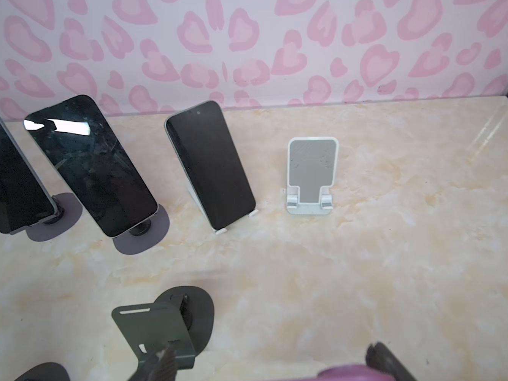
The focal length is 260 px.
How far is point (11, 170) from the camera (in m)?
0.325
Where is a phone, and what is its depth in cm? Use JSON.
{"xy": [68, 128], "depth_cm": 27.6}
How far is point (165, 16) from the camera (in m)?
0.446
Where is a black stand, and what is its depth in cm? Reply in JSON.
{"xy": [175, 321], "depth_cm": 22.1}
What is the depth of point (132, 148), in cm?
48.9
